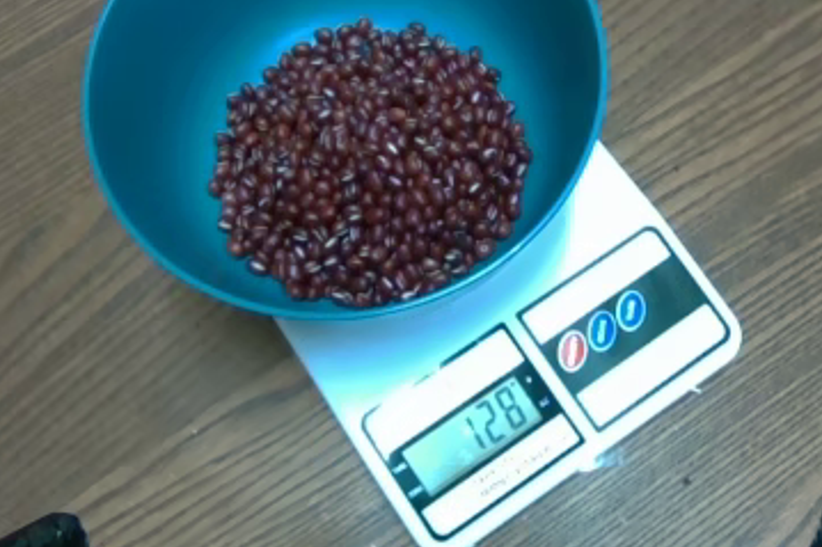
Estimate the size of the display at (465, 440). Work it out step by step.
Actual span: about 5.4 cm
Endpoints: (415, 475), (530, 397)
Apparent span = sqrt((530 - 415)^2 + (475 - 397)^2) = 139 px
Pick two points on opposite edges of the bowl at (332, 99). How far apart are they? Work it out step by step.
Actual span: about 16.6 cm
Endpoints: (83, 99), (603, 99)
Apparent span = 603 - 83 = 520 px
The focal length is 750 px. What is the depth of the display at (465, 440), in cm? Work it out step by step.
Depth = focal length * actual span / apparent span = 750 * 5.4 / 139 = 29.1 cm
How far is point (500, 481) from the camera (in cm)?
28.3
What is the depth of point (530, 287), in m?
0.30
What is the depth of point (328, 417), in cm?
30.7
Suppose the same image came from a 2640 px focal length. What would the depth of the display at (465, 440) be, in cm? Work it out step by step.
Depth = focal length * actual span / apparent span = 2640 * 5.4 / 139 = 102.6 cm
